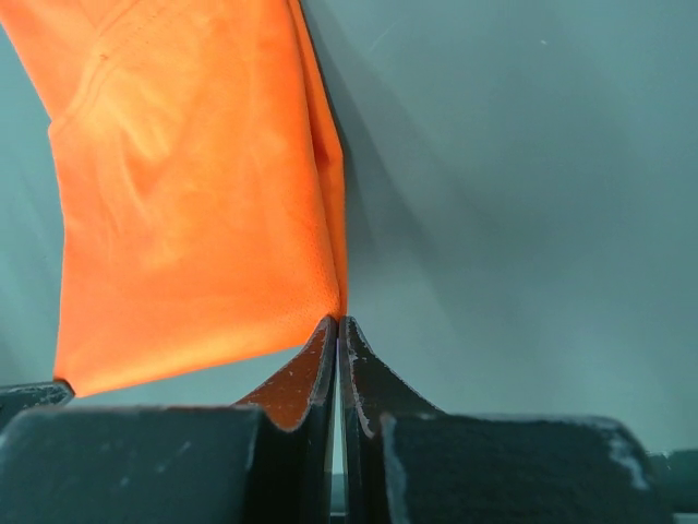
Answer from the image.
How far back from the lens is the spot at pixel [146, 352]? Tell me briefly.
21.9cm from the camera.

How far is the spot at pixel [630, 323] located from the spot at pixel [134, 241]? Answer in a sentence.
They're about 23.9cm apart.

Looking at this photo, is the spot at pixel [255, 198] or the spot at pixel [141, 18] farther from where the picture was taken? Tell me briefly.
Farther: the spot at pixel [141, 18]

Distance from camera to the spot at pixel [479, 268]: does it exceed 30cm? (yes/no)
No.

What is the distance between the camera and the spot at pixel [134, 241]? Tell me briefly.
Around 23.6cm.

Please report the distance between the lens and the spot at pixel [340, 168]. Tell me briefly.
Looks like 18.2cm.

